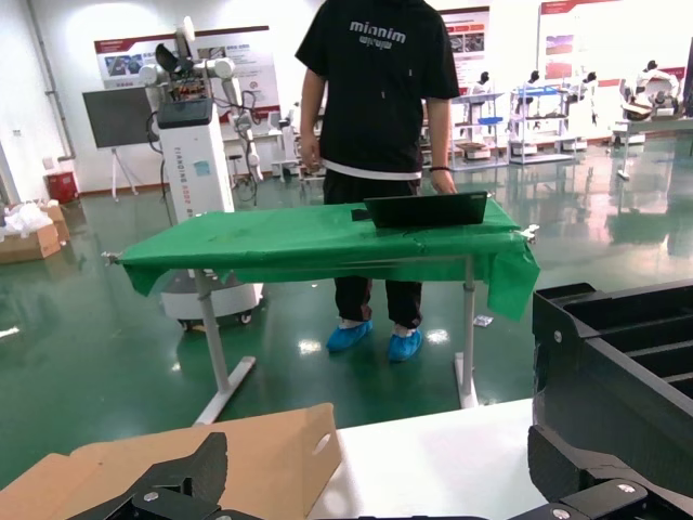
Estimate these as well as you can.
**Question:** Suppose a cable pulls the laptop and the packaging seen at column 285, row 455 toward the lens at the same speed. Does the packaging arrive first?
**Answer:** yes

**Question:** From which side should air be blown at the laptop to move it away from the photo's middle, left or right?
**Answer:** left

**Question:** If the camera had to dodge the laptop, which way should it dodge, left or right?
**Answer:** left

**Question:** A time-of-flight sensor at the camera times light round trips. Which gives the shorter round trip: the laptop or the packaging?
**Answer:** the packaging

